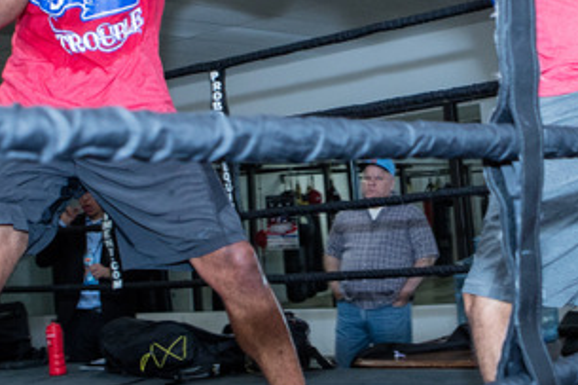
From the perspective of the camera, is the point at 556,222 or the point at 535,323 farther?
the point at 556,222

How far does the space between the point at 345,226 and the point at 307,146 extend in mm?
3660

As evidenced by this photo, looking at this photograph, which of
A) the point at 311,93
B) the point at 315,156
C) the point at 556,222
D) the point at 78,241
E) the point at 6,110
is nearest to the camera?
the point at 6,110

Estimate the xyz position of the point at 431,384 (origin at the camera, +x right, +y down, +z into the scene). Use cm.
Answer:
(39, 52, 250)

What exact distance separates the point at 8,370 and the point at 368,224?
1615mm

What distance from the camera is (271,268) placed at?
9.78 meters

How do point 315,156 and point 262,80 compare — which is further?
point 262,80

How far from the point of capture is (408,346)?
385 centimetres

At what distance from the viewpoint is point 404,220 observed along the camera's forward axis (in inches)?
160

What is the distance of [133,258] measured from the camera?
1.79 meters

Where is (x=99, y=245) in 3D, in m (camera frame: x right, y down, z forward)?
(-0.98, 0.27, 4.98)

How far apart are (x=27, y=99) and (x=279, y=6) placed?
571 cm

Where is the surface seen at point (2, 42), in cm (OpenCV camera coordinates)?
(-222, -118, 745)

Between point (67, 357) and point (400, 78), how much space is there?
4.67 metres

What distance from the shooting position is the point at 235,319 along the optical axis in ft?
5.88

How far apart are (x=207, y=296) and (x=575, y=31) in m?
8.42

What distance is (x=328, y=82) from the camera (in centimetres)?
880

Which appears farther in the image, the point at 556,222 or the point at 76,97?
the point at 76,97

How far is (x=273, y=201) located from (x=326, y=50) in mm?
1720

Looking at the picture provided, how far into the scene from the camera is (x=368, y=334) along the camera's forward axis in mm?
4008

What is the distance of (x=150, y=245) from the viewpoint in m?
1.76

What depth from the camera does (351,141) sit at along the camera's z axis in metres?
0.57

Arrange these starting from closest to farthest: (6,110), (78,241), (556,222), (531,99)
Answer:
(6,110) → (531,99) → (556,222) → (78,241)
